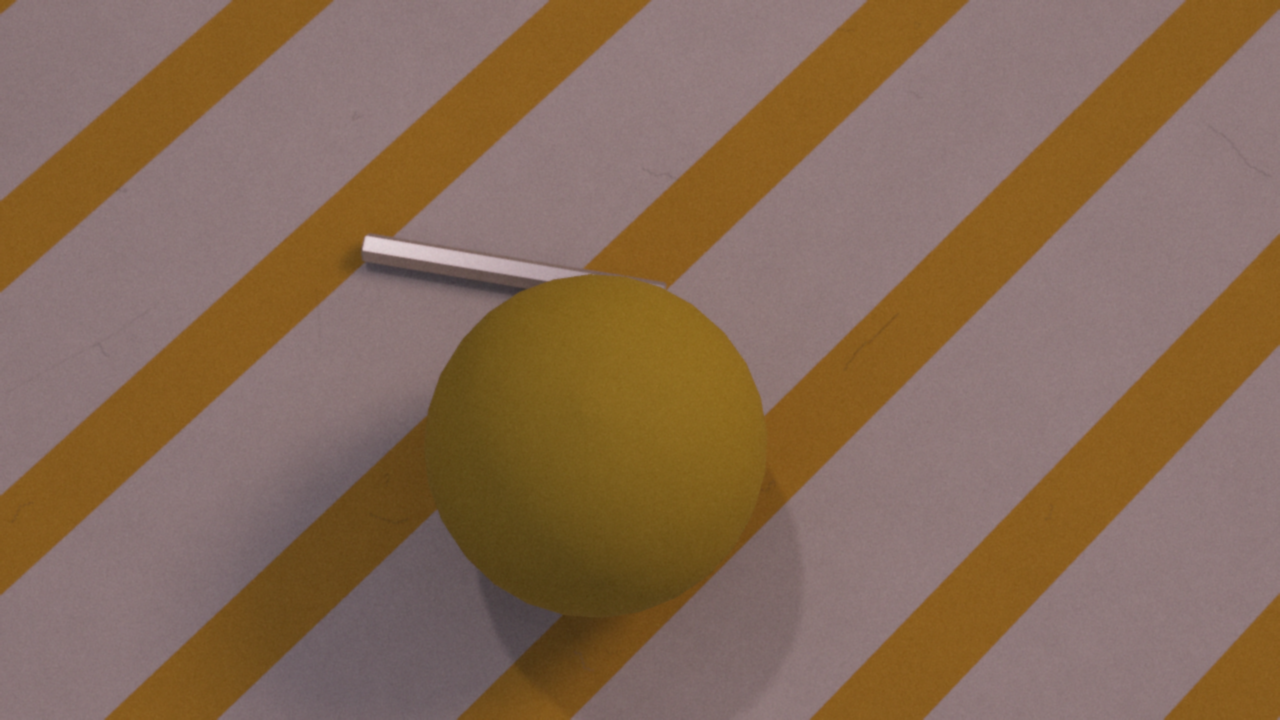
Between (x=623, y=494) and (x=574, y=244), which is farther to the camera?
(x=574, y=244)

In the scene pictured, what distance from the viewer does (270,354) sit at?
0.27 metres

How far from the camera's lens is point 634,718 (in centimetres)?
25.6

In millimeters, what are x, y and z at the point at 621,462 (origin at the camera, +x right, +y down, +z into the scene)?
(-2, 13, 219)

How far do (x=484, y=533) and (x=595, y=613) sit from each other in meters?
0.02

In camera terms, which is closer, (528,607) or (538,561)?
(538,561)

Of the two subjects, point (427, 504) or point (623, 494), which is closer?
point (623, 494)

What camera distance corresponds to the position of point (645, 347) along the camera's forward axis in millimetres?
224

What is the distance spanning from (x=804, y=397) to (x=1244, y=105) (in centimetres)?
8.4

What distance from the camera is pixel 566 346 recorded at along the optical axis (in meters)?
0.22

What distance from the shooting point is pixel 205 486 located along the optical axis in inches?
10.42

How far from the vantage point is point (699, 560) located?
9.06 inches

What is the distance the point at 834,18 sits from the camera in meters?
0.28

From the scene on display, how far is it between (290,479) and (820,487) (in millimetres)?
79

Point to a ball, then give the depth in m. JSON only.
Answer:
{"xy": [595, 445], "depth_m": 0.219}

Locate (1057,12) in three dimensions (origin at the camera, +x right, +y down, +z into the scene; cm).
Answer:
(6.6, -5.5, 28.3)

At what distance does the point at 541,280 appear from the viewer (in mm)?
268
